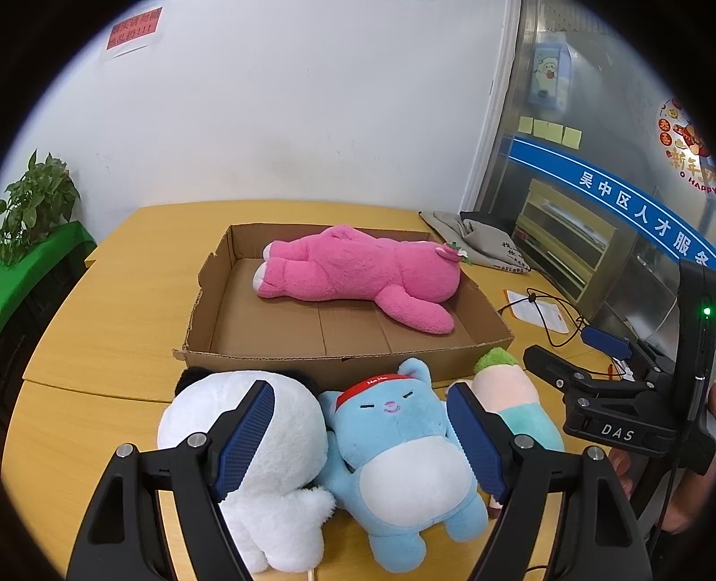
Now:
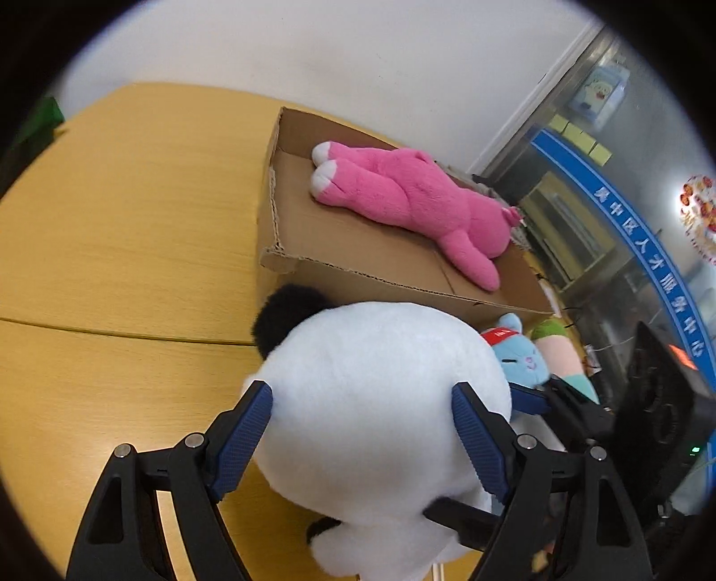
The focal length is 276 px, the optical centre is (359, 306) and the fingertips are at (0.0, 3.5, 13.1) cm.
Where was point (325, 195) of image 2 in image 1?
[261, 292]
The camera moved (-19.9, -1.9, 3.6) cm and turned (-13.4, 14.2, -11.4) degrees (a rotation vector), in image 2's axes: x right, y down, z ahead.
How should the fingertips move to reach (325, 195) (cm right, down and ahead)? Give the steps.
In image 1: (261, 292)
Lens distortion: small
Without the rotation = (261, 292) rotated by (13.4, -14.2, 11.4) degrees = (180, 188)
Disparity in x = 180 - 325 = -145 px
Pixels from centre = 180 - 359 = -179 px
Depth = (focal length × move right - pixels from centre × move ahead) / disparity = (276 × (-19.9) - (-179) × 3.6) / (-145) = (-5492.4 - (-644.4)) / (-145) = -4848 / (-145) = 33.4 cm
Right of the camera ≈ -4.4 cm
Down from the camera ≈ -14.3 cm
Offset = (right, down, depth) - fingertips = (-4.4, -14.3, 33.4) - (0.0, 3.5, 13.1) = (-4.4, -17.8, 20.3) cm
If I closed now, would that point be between the fingertips? no
